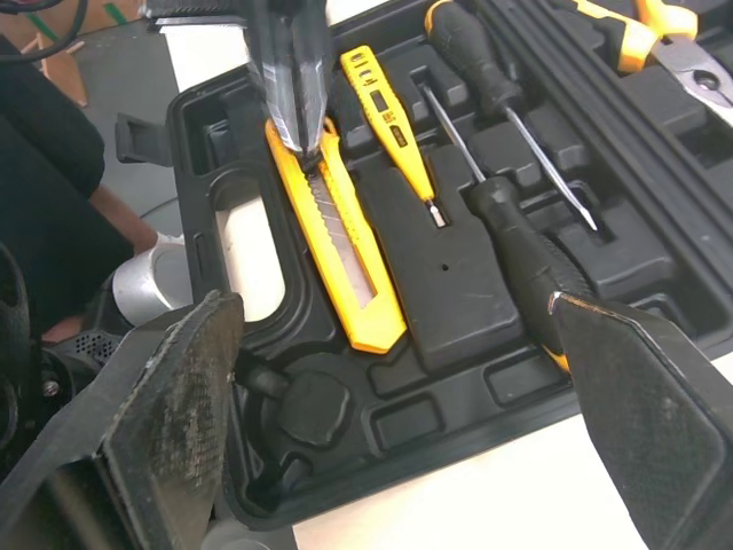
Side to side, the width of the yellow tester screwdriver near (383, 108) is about 0.6 inches.
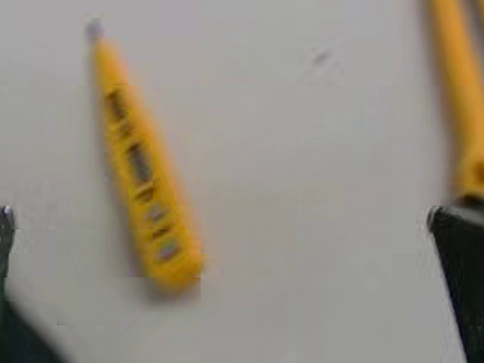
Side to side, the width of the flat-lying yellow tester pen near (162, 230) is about 0.7 inches.
